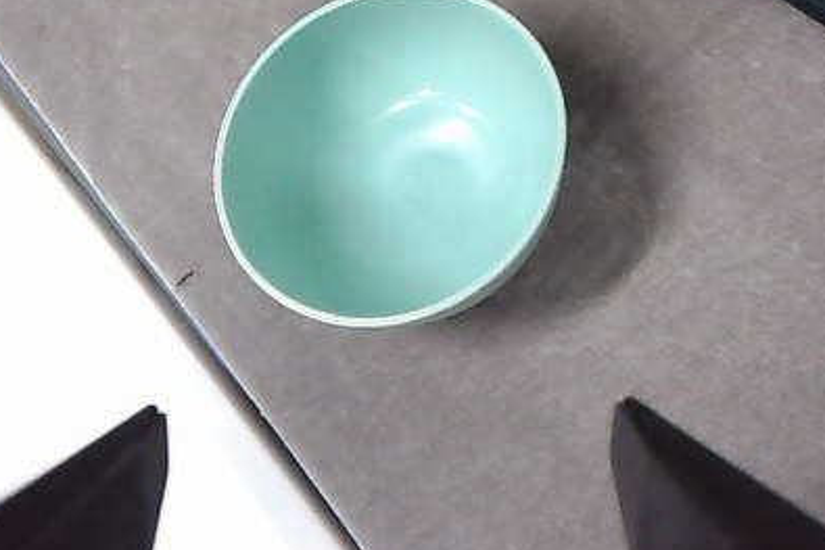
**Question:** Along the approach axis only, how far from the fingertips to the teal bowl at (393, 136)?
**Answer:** 0.240 m

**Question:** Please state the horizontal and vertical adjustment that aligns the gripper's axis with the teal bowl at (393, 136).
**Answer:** right by 0.002 m, then down by 0.033 m

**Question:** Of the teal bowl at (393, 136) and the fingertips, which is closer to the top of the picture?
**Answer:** the teal bowl at (393, 136)

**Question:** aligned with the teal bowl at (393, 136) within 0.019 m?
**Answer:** no

